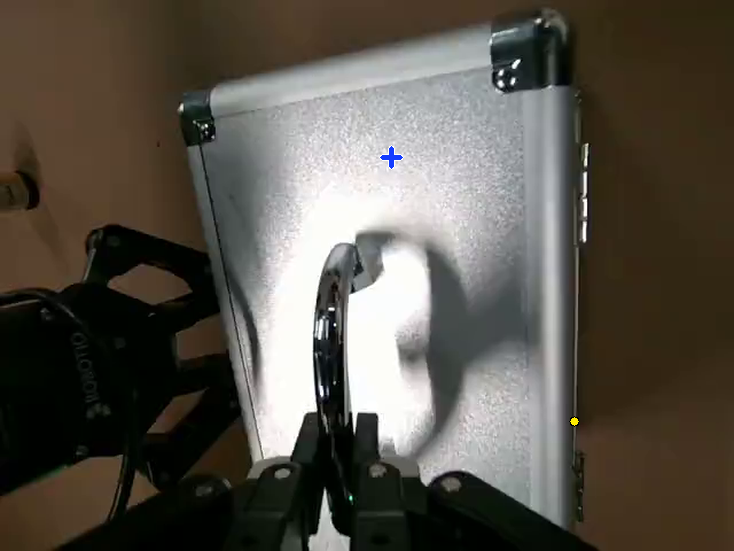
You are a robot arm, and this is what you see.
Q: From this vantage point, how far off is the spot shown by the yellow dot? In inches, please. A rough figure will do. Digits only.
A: 7
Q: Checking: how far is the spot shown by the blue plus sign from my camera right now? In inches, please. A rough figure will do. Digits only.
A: 6
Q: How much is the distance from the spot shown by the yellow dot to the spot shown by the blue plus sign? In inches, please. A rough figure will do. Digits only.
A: 5
